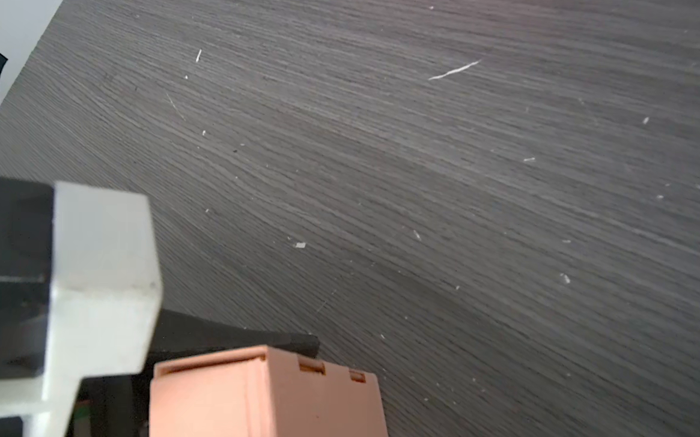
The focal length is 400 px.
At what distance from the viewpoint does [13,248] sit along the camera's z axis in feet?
0.192

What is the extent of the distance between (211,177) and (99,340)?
0.665 ft

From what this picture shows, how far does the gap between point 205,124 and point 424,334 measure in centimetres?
19.8

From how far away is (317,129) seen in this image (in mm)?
250

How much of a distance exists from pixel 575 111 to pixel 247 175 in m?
0.169

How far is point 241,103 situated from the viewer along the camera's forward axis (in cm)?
27.6

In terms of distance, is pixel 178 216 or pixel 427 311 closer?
pixel 427 311

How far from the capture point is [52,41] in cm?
39.3

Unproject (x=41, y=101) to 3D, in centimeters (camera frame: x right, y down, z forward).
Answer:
(-30.6, -11.2, 36.2)

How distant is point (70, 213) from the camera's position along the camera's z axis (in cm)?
6.9

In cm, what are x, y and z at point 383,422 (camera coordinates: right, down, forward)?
(1.3, 8.2, 17.1)

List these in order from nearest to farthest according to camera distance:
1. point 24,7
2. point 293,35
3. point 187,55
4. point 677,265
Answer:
point 677,265
point 293,35
point 187,55
point 24,7

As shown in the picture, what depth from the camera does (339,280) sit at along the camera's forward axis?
8.32 inches

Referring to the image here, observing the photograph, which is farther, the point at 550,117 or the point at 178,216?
the point at 178,216

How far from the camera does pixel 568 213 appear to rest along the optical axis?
196 mm

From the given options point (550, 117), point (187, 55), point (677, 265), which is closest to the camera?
point (677, 265)

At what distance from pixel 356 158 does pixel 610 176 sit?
11.1 cm

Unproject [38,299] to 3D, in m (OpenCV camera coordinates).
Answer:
(-0.051, 0.012, 0.056)

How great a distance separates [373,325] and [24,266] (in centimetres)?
16.0

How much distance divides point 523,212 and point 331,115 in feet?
0.376

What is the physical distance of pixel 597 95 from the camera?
0.212 metres

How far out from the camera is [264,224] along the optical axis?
0.236 metres

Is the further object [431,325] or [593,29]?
[593,29]
